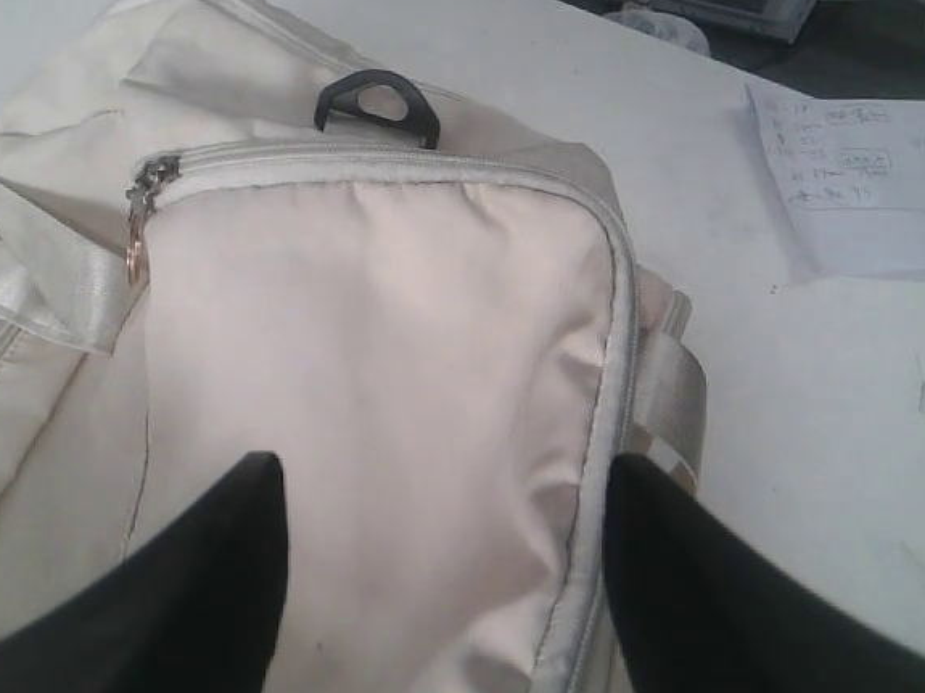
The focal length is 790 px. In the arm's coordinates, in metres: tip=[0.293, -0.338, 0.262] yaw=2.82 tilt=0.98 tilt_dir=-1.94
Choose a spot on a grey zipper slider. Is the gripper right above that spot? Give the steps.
Grey zipper slider: at (160, 172)
Where the gripper would land: below the picture
Error right in the picture ≈ -0.090 m
Error up in the picture ≈ 0.147 m
Picture right, in the arm's axes = (cos(yaw), sin(yaw)) = (cos(2.82), sin(2.82)) = (-0.949, 0.316)
Picture up, in the arm's axes = (-sin(yaw), cos(yaw)) = (-0.316, -0.949)
Move = error right · picture right + error up · picture up = -0.090 · (-0.949, 0.316) + 0.147 · (-0.316, -0.949) = (0.039, -0.168) m
Target = tip + move = (0.293, -0.338) + (0.039, -0.168) = (0.332, -0.506) m
Distance to move = √(0.039² + (-0.168)²) = 0.172 m
Lined up (within 0.02 m)? 0.172 ≥ 0.02, so no
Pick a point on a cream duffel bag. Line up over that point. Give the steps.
Cream duffel bag: at (385, 290)
Where the gripper would land: below the picture
Error right in the picture ≈ -0.012 m
Error up in the picture ≈ 0.106 m
Picture right, in the arm's axes = (cos(yaw), sin(yaw)) = (cos(2.82), sin(2.82)) = (-0.949, 0.316)
Picture up, in the arm's axes = (-sin(yaw), cos(yaw)) = (-0.316, -0.949)
Move = error right · picture right + error up · picture up = -0.012 · (-0.949, 0.316) + 0.106 · (-0.316, -0.949) = (-0.022, -0.104) m
Target = tip + move = (0.293, -0.338) + (-0.022, -0.104) = (0.271, -0.442) m
Distance to move = √((-0.022)² + (-0.104)²) = 0.106 m
Lined up before the move (within 0.02 m)? 0.106 ≥ 0.02, so no
